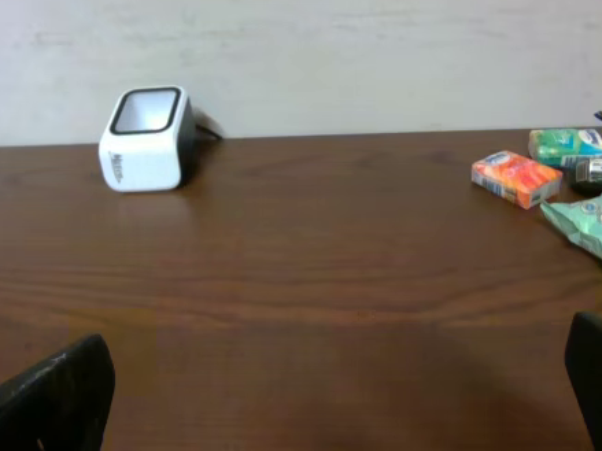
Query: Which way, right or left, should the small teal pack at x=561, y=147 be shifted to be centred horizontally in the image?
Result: left
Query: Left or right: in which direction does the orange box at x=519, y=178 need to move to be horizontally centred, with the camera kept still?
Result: left
